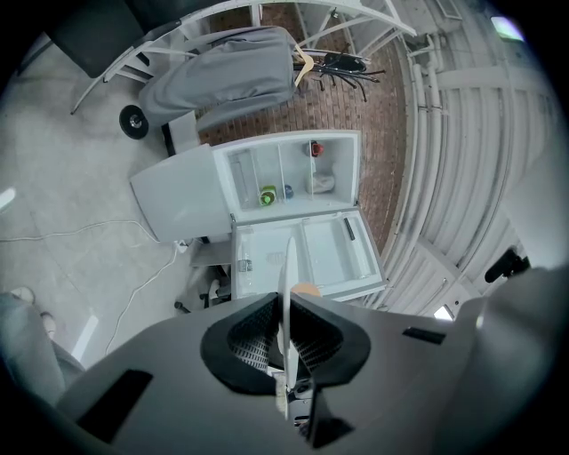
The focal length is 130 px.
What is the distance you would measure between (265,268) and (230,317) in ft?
1.95

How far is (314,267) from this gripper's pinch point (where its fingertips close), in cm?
53.6

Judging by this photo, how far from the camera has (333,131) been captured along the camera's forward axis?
592mm

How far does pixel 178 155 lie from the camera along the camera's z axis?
20.66 inches

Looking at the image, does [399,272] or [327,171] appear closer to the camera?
[327,171]

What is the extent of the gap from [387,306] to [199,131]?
3.45m

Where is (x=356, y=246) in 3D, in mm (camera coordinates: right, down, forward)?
(371, 100, 625)

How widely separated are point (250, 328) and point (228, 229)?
30.08 inches

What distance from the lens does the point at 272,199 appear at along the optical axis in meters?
0.89

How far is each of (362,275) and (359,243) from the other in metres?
0.16

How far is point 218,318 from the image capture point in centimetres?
6.1

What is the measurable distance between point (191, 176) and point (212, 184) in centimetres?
11.8

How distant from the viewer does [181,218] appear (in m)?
0.70

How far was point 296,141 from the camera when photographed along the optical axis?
0.81 meters

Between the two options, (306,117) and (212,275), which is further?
(212,275)

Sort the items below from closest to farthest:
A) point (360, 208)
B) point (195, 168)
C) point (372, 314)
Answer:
point (372, 314)
point (195, 168)
point (360, 208)

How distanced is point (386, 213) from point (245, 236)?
5.639 ft

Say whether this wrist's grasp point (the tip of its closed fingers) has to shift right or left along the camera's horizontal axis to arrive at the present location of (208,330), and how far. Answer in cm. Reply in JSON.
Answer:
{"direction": "left", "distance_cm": 4.4}

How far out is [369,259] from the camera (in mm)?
604

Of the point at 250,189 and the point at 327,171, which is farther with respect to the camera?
the point at 327,171

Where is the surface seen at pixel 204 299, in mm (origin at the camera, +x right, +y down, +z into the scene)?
(-828, 765, 1202)

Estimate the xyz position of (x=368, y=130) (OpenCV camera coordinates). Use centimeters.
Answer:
(83.1, -93.8, 100.1)

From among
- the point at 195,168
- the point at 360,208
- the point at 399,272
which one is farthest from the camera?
the point at 399,272

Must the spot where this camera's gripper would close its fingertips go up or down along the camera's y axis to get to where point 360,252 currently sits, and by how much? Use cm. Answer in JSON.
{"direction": "down", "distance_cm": 7.9}

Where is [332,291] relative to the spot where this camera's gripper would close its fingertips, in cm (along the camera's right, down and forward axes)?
(22.1, 24.3, 44.5)

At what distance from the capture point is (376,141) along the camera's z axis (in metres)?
1.05

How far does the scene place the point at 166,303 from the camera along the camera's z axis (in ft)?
2.45
